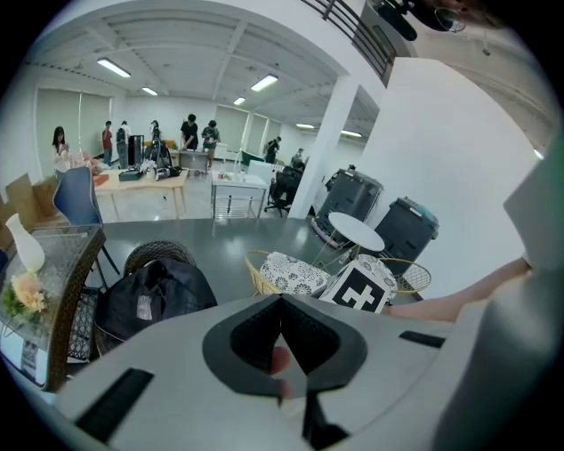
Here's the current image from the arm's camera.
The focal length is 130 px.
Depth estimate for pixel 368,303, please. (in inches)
The depth is 4.9 in.
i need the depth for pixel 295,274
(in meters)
Maybe 0.712 m.
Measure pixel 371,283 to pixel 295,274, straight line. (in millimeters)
609 mm
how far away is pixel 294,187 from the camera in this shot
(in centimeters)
I'd say 231.0 cm.
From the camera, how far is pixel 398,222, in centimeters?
Around 115.6 cm.
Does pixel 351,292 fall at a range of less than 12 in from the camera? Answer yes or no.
Yes
